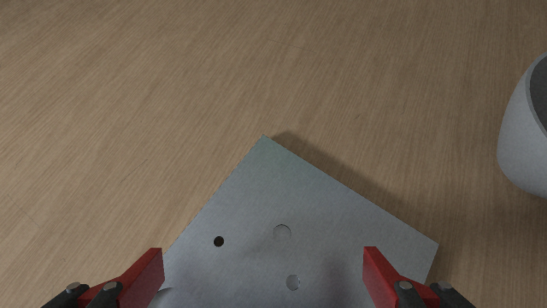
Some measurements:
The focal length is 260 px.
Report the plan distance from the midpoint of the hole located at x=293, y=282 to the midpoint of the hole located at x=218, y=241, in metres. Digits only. 0.053
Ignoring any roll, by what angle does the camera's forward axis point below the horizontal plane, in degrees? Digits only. 64
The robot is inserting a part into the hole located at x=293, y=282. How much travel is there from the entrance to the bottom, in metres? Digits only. 0.005
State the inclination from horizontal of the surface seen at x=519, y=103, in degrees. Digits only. 74
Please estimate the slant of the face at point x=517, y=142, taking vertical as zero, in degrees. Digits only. 25
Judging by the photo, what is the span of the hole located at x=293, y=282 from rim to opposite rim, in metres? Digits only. 0.009
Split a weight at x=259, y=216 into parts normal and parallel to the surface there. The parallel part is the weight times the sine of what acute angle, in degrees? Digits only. 0
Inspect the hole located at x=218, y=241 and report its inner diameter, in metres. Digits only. 0.007
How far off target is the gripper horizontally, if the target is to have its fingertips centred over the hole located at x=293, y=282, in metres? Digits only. 0.021
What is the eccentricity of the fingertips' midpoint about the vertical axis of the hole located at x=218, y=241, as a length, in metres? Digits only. 0.032
